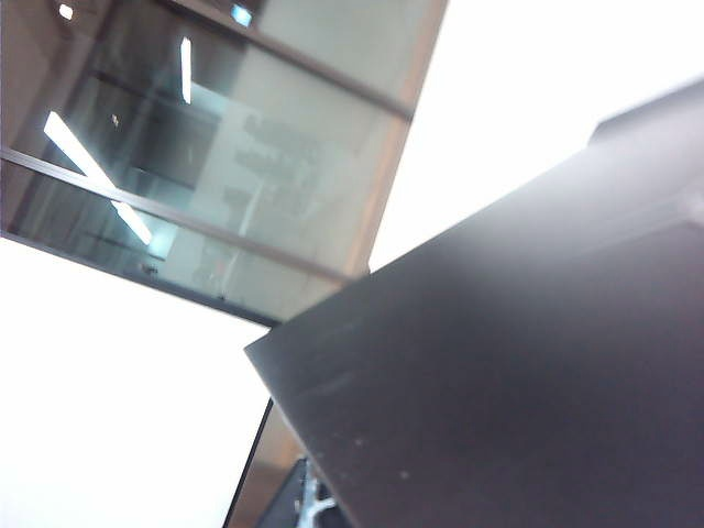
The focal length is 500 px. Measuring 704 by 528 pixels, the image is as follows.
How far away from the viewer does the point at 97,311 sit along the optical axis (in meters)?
1.137

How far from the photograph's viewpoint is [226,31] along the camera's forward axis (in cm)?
246.8

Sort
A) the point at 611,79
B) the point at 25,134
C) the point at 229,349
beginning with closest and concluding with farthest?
the point at 611,79
the point at 229,349
the point at 25,134

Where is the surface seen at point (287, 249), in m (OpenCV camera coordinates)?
(-0.363, -0.069, 2.567)

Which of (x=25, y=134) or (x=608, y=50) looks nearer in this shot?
(x=608, y=50)

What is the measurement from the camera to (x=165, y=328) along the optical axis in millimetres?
1204

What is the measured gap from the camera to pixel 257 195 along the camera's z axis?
2.500 meters

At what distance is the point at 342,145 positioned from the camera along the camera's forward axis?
257.3cm

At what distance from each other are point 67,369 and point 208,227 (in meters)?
1.407

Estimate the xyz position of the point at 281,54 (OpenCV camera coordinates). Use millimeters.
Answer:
(-379, -1020, 2461)

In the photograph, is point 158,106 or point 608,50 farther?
point 158,106

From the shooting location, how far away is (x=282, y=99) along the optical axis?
2470mm

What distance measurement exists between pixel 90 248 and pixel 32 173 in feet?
1.344

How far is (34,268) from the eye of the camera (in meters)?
1.096

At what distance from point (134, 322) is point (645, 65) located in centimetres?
114.0

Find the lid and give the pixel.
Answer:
(495, 364)

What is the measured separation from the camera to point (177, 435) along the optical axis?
1206 millimetres

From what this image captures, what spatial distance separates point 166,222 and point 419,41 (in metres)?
1.577
